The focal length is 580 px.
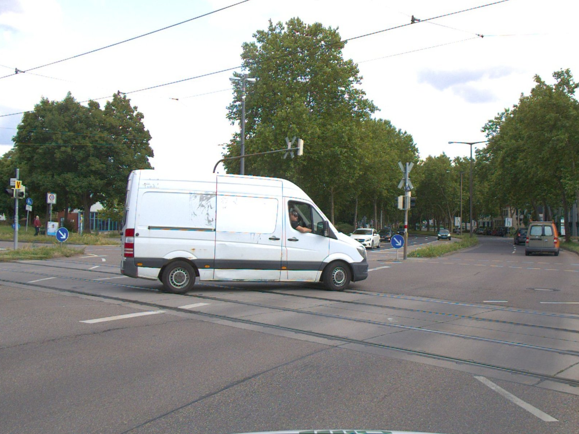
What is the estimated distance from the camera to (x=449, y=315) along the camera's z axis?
1000cm

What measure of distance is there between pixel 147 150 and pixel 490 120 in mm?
39703

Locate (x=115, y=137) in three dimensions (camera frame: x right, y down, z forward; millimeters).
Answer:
(-17226, -7538, 58655)

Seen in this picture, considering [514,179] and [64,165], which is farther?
[514,179]

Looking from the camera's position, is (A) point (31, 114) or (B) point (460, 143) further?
(B) point (460, 143)

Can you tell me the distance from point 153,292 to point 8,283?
414 cm

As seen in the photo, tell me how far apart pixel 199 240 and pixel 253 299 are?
74.6 inches

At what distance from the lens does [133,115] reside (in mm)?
58915

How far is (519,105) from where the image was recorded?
4402 cm

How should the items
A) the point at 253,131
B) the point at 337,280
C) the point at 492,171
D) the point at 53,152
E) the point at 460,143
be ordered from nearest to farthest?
the point at 337,280, the point at 253,131, the point at 53,152, the point at 460,143, the point at 492,171

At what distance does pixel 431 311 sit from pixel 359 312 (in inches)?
53.6

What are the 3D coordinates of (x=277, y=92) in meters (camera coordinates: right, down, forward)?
(-0.96, -9.58, 47.21)

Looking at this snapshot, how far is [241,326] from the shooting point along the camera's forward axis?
8.80 meters

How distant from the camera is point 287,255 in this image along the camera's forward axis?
1334 centimetres

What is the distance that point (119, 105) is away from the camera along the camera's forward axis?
57069 mm

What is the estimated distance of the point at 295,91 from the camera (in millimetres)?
47851

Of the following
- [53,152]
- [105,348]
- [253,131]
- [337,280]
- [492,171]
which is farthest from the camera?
[492,171]

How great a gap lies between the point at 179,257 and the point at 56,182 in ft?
138

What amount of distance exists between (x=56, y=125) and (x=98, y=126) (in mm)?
5258

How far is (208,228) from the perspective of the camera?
12.8m

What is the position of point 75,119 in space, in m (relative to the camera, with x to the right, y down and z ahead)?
(-18.74, -8.15, 51.95)

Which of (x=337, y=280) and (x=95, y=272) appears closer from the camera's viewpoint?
(x=337, y=280)

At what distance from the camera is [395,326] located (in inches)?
354
